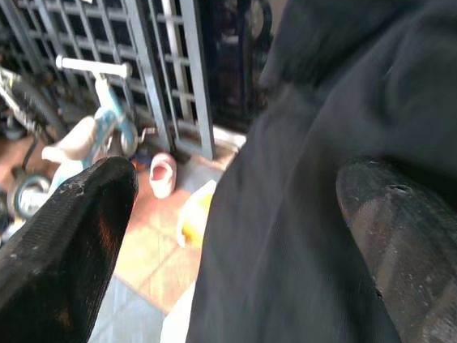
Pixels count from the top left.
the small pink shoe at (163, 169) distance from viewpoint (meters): 1.18
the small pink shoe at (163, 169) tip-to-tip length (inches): 6
